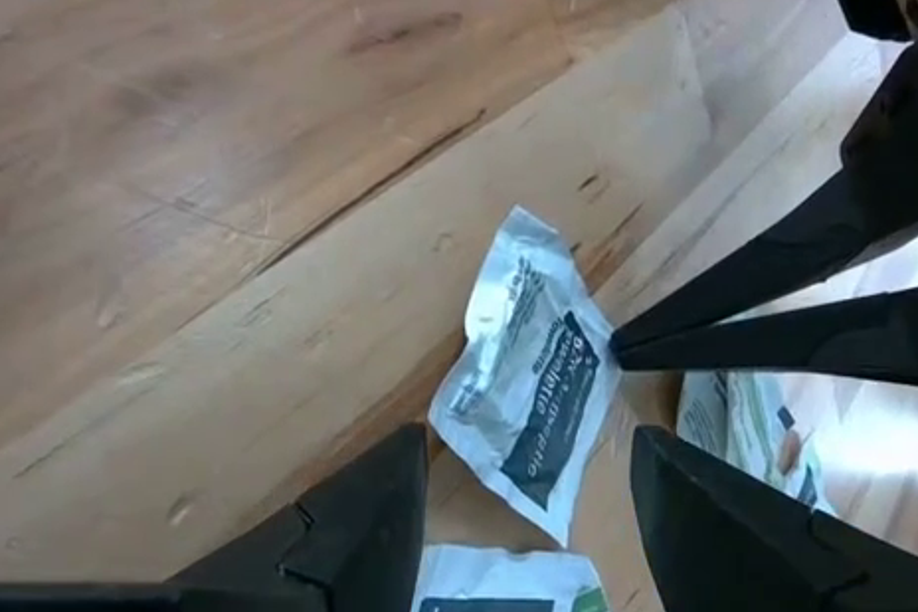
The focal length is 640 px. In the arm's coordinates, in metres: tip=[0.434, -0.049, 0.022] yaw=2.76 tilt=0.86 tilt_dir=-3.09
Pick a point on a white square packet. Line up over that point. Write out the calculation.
White square packet: pixel (527, 395)
Going straight down, the gripper lands at: (476, 447)
Error right in the image ≈ 0.013 m
Error up in the image ≈ 0.008 m
Image right, in the arm's axes = (cos(yaw), sin(yaw)) = (cos(2.76), sin(2.76)) = (-0.928, 0.372)
Image up, in the arm's axes = (-sin(yaw), cos(yaw)) = (-0.372, -0.928)
Move = error right * image right + error up * image up = 0.013 * (-0.928, 0.372) + 0.008 * (-0.372, -0.928) = (-0.015, -0.003) m
New position = tip + move = (0.434, -0.049) + (-0.015, -0.003) = (0.419, -0.052) m
Distance to move = sqrt((-0.015)^2 + (-0.003)^2) = 0.015 m
Already lined up (within 0.02 m)? 0.015 < 0.02, so yes
